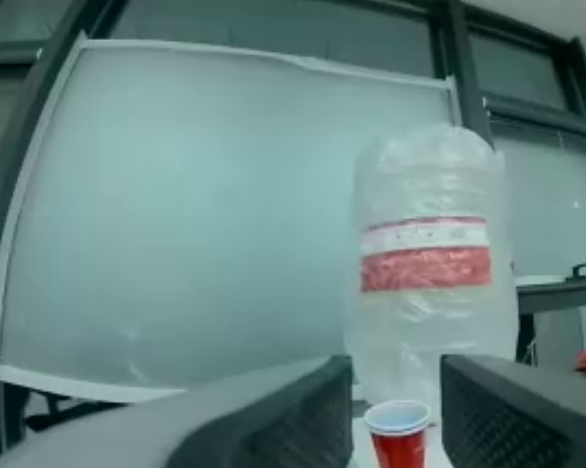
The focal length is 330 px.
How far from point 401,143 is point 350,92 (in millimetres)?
893

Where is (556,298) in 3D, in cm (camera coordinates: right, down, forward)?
(96.9, 27.6, 98.5)

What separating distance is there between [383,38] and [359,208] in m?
1.35

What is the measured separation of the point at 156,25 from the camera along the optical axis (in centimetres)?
138.4

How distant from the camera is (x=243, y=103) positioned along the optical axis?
1.19m

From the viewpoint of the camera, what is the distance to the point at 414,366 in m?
0.39

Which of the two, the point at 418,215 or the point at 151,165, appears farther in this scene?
the point at 151,165

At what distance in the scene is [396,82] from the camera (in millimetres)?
1255

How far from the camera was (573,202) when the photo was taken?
116.1cm

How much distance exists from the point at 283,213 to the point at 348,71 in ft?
2.19

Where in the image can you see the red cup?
(401, 445)

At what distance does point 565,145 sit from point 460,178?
1.41m

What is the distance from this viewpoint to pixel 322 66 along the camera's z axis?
125.0cm

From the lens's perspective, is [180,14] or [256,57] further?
[180,14]

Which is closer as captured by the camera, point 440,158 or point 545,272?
point 440,158

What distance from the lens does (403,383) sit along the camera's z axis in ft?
1.27

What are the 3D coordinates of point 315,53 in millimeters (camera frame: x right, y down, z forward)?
(72, -811, 1375)

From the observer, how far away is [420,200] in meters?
0.43
